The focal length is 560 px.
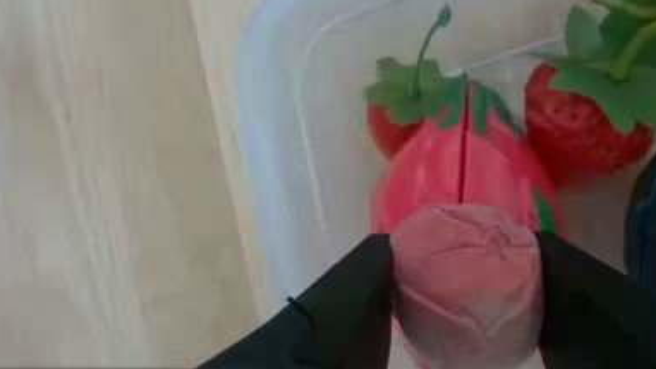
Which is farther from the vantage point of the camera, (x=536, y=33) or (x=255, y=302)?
(x=255, y=302)

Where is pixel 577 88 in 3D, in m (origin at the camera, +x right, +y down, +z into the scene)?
(0.055, -0.021, 0.115)

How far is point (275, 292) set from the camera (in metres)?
0.190

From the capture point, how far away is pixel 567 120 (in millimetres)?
118

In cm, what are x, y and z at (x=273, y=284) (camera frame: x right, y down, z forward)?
(-1.7, 3.3, 19.0)

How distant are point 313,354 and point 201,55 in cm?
15.9

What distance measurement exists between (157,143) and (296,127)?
5.7cm

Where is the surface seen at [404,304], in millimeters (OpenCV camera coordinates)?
(13, 21, 95)

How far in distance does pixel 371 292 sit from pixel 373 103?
0.083 metres

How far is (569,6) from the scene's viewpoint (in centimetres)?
14.8

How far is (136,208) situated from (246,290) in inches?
2.13

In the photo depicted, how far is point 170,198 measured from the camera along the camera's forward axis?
208 millimetres

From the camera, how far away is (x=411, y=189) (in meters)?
0.123

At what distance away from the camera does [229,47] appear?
0.197 meters

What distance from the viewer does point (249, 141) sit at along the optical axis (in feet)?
0.637

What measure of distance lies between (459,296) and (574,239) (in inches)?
2.52

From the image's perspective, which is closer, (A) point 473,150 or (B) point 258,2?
(A) point 473,150

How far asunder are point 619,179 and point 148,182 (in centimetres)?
16.0

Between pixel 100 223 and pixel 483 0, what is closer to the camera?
pixel 483 0

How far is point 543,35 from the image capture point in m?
0.151

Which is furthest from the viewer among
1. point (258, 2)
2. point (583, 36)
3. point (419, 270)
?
point (258, 2)

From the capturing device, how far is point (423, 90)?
0.479ft

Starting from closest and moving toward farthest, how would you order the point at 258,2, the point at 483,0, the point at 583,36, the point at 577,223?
1. the point at 583,36
2. the point at 577,223
3. the point at 483,0
4. the point at 258,2
